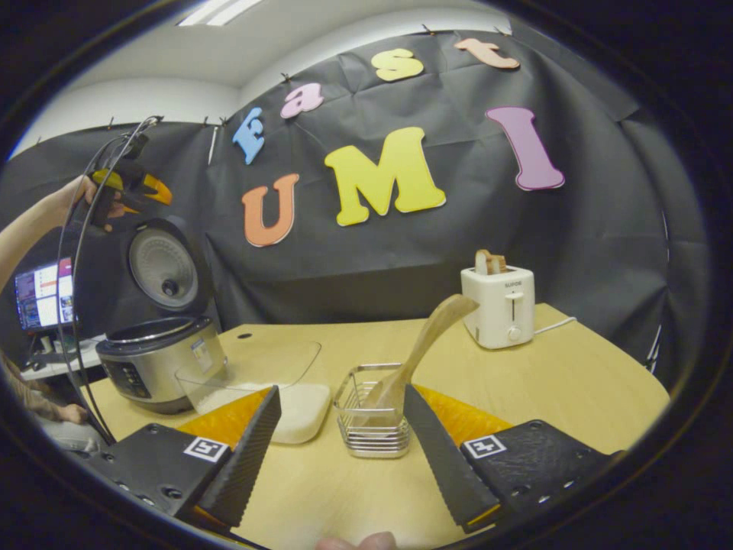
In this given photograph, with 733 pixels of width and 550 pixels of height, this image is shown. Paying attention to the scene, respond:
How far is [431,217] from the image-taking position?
0.680 m

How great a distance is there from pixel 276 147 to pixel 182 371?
1.019 m

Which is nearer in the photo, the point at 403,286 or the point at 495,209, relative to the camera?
the point at 495,209

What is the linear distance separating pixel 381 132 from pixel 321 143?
23.7 cm

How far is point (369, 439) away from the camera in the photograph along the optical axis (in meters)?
0.219

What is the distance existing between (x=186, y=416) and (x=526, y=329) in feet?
2.234

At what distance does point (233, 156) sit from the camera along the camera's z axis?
3.367ft

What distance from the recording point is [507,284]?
439mm

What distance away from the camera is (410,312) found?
0.756 meters

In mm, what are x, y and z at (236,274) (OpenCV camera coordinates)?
(-580, -14, 1024)

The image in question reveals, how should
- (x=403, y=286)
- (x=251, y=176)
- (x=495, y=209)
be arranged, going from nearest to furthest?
1. (x=495, y=209)
2. (x=403, y=286)
3. (x=251, y=176)

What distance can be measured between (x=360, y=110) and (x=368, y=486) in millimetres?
1087

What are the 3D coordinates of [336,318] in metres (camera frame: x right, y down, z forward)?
(-0.102, 0.170, 0.852)

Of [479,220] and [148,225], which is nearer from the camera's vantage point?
[148,225]

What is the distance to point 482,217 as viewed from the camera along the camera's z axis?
62.5 cm

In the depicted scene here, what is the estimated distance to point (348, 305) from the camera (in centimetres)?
82.6

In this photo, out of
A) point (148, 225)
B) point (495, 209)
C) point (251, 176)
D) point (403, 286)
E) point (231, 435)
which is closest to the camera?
point (231, 435)

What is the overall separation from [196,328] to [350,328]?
496 mm

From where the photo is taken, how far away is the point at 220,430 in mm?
74

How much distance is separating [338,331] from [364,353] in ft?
0.664

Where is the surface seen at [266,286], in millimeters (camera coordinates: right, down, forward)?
(-396, 47, 950)

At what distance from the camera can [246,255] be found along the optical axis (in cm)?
98.4

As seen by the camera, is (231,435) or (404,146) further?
(404,146)
